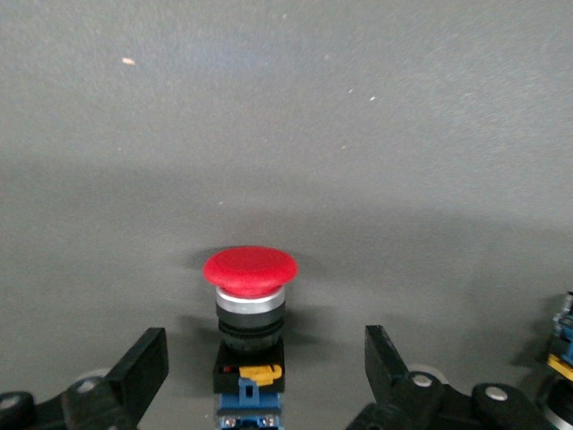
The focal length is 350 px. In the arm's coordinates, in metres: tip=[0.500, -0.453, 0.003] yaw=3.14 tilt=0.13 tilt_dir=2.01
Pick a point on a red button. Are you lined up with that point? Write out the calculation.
Red button: at (251, 270)
Where the gripper would land: (267, 350)
Gap right in the picture ≈ -0.004 m
Gap up in the picture ≈ 0.047 m
Picture right, in the arm's axes = (cos(yaw), sin(yaw)) = (cos(3.14), sin(3.14)) = (-1.000, 0.002)
Picture up, in the arm's axes = (-sin(yaw), cos(yaw)) = (-0.002, -1.000)
Move = gap right * picture right + gap up * picture up = -0.004 * (-1.000, 0.002) + 0.047 * (-0.002, -1.000) = (0.004, -0.047) m
Target = tip + move = (0.500, -0.453) + (0.004, -0.047) = (0.504, -0.500) m
Length of the move = sqrt(0.004^2 + (-0.047)^2) = 0.047 m
Lined up (within 0.02 m)? 0.047 >= 0.02, so no
